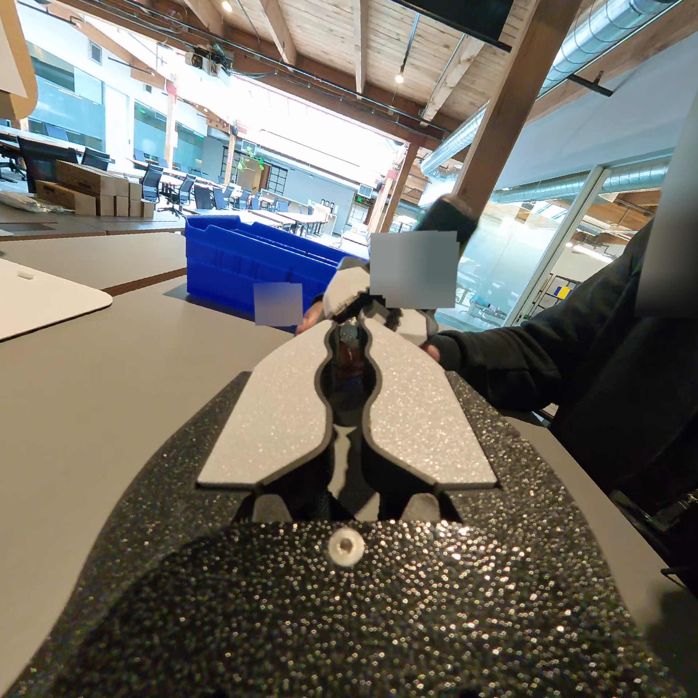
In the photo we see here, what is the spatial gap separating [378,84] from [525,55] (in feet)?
15.323

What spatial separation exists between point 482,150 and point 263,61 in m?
5.442

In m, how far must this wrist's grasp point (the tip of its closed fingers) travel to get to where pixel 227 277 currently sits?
0.315

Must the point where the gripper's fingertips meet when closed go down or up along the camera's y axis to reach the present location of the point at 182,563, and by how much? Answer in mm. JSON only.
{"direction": "down", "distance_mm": 45}

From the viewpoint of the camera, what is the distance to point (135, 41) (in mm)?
4871

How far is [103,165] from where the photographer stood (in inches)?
154.39

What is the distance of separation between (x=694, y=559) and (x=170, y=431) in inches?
16.37

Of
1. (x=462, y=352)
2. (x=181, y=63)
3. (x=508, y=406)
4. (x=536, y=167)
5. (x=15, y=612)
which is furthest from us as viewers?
(x=181, y=63)

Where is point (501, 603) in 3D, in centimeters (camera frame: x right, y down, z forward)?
(2.3, 3.8, 4.4)

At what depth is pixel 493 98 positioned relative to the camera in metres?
1.573

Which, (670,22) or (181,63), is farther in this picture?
(181,63)

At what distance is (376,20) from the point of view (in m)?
3.491

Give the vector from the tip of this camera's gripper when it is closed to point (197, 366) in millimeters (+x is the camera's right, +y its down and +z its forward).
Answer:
(-142, 26, 131)

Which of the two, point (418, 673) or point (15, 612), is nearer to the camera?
point (418, 673)

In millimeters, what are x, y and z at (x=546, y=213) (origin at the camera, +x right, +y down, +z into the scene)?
(2111, -1450, 3128)

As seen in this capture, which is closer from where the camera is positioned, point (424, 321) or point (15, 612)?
point (15, 612)

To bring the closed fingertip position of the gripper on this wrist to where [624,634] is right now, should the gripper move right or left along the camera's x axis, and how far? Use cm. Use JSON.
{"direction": "right", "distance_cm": 4.2}

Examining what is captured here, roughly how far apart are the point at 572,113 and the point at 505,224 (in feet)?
3.863

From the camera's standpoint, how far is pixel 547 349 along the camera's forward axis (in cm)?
39.2

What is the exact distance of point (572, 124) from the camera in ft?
10.155

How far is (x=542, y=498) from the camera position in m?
0.062

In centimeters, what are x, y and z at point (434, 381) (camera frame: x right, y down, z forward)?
(2.7, 1.0, 9.3)

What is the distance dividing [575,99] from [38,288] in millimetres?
4745

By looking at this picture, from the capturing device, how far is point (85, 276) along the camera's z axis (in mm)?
362

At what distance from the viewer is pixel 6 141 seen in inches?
141.83

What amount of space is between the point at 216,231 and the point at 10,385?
249 millimetres

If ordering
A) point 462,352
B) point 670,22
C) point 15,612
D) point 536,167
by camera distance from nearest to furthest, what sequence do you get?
point 15,612 → point 462,352 → point 670,22 → point 536,167
